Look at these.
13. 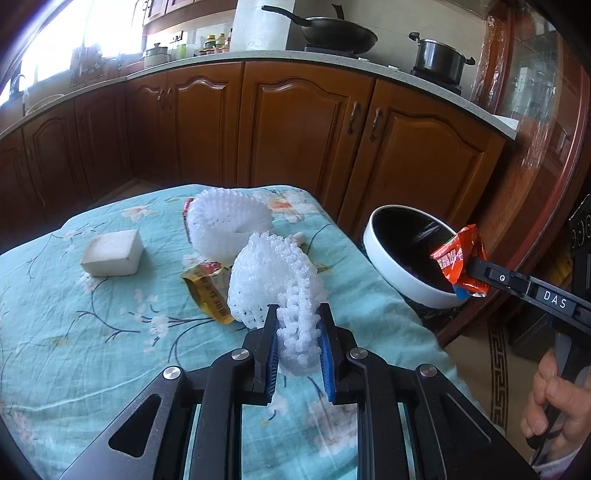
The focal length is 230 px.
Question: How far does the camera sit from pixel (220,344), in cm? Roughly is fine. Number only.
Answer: 18

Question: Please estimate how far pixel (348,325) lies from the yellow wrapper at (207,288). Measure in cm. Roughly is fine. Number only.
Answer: 14

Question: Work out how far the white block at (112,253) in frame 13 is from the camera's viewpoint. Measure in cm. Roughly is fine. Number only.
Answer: 20

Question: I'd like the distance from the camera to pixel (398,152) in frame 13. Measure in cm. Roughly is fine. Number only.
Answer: 61

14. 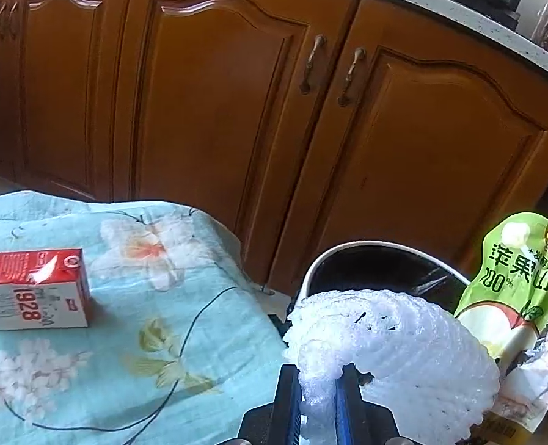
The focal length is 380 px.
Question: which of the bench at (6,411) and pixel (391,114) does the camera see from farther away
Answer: pixel (391,114)

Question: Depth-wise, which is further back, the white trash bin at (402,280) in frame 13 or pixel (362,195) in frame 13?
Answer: pixel (362,195) in frame 13

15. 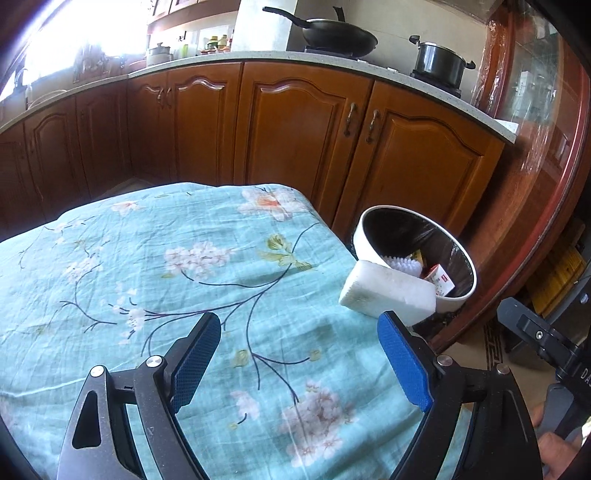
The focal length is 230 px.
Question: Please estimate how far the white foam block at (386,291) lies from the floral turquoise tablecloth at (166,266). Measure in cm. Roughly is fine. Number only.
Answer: 21

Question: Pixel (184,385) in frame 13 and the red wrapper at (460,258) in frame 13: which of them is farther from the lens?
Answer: red wrapper at (460,258) in frame 13

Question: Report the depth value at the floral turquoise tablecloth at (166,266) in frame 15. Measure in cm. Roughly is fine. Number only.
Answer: 21

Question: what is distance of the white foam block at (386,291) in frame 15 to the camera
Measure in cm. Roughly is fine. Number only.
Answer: 17

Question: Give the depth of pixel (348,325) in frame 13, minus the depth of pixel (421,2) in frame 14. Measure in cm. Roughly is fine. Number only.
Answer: -27

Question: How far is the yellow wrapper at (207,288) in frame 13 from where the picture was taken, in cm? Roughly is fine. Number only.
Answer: 19

